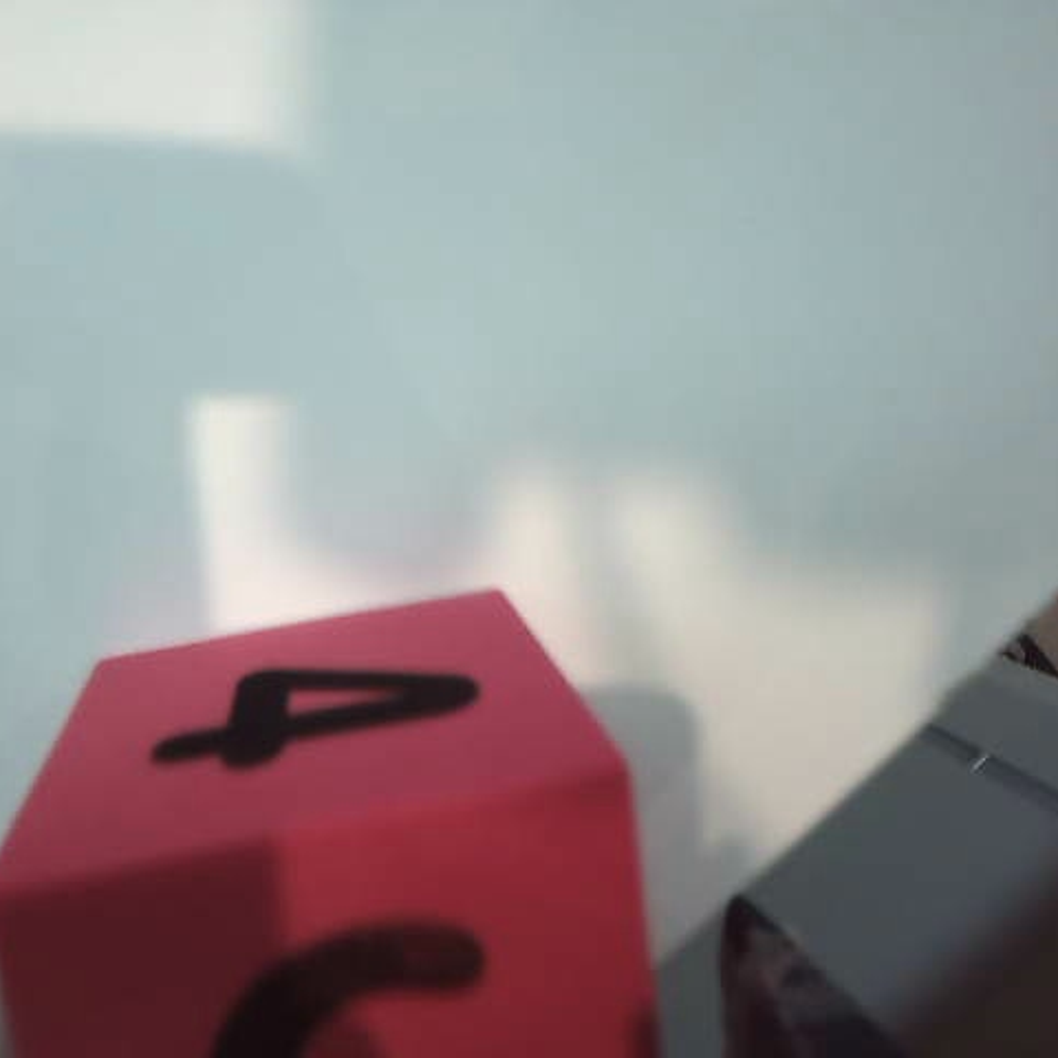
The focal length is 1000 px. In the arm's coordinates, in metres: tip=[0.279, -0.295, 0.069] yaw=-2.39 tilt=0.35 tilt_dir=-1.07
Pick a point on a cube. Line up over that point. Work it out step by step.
Cube: at (327, 847)
Where the gripper would land: (324, 932)
Gap right in the image: about 0.000 m
Gap up in the image: about 0.016 m
Image right, in the arm's axes = (cos(yaw), sin(yaw)) = (cos(-2.39), sin(-2.39)) = (-0.731, -0.683)
Image up, in the arm's axes = (-sin(yaw), cos(yaw)) = (0.683, -0.731)
Move = gap right * image right + gap up * image up = 0.000 * (-0.731, -0.683) + 0.016 * (0.683, -0.731) = (0.011, -0.012) m
Goal = tip + move = (0.279, -0.295) + (0.011, -0.012) = (0.290, -0.307) m
Length of the move = sqrt(0.011^2 + (-0.012)^2) = 0.016 m
Already lined up (within 0.02 m)? 0.016 < 0.02, so yes
